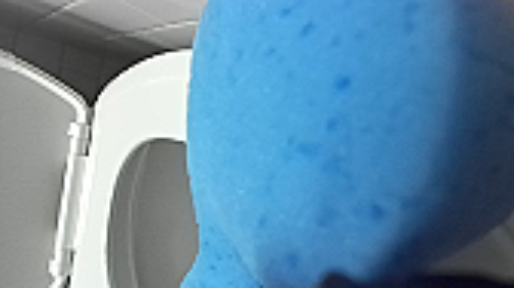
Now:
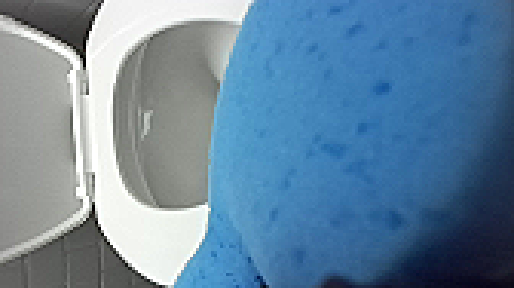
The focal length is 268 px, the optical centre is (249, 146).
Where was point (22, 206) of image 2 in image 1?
out of view
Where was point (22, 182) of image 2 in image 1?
out of view
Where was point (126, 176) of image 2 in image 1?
[113, 267]
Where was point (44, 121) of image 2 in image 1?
[28, 178]
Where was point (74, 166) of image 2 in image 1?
[54, 235]
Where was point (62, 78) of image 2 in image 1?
[64, 127]
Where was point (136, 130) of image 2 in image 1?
[136, 207]
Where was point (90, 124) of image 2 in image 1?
[83, 191]
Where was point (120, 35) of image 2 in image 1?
[144, 116]
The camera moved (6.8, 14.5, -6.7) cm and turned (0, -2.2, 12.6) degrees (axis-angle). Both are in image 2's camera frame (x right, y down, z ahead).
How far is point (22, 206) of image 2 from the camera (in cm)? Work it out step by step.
Match in image 1: out of view, so can't triangulate
Depth by eye: about 40.8 cm
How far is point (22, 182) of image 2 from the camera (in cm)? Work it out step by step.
Match in image 1: out of view, so can't triangulate
Depth by eye: about 41.1 cm
